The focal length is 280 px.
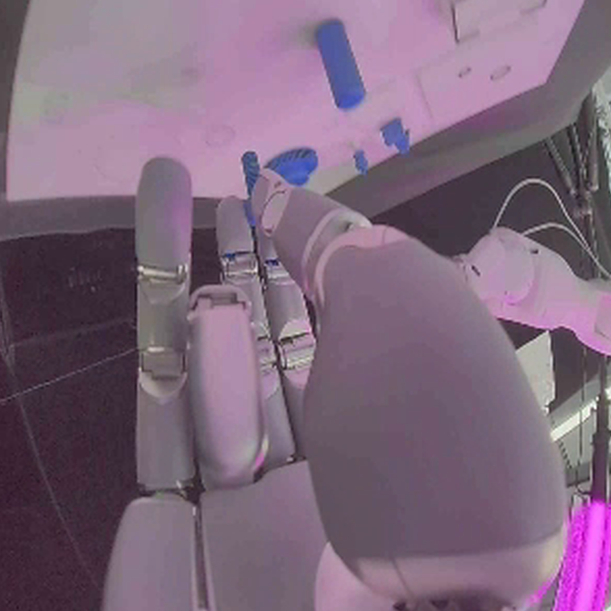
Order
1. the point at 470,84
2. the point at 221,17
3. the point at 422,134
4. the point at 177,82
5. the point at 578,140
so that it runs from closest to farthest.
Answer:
the point at 221,17 → the point at 177,82 → the point at 470,84 → the point at 422,134 → the point at 578,140

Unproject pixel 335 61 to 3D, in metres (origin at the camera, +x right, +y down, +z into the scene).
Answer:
(0.012, -0.094, 0.114)

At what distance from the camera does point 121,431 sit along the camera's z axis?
60.8cm

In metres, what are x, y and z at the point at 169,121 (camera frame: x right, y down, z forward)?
(-0.092, -0.094, 0.160)

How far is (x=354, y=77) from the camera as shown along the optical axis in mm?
113

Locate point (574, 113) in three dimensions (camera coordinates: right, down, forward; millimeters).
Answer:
(553, -325, 353)

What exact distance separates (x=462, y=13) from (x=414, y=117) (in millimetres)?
158

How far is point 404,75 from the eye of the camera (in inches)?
7.28

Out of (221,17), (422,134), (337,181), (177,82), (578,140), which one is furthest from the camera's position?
(578,140)

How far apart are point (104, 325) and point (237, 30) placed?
0.686 meters

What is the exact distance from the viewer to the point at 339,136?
0.851 feet

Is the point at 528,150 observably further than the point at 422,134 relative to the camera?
Yes

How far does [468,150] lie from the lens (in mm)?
443

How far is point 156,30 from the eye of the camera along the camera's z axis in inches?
3.79

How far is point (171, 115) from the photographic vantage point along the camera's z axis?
0.508 feet

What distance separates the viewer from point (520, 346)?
93.8 cm

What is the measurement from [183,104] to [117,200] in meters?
0.116

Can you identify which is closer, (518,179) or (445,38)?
(445,38)

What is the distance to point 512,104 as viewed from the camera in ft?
0.893

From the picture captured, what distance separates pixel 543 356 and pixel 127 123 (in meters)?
1.381

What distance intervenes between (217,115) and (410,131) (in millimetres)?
226

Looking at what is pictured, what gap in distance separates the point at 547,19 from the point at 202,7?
0.250 meters

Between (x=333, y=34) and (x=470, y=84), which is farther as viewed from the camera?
(x=470, y=84)
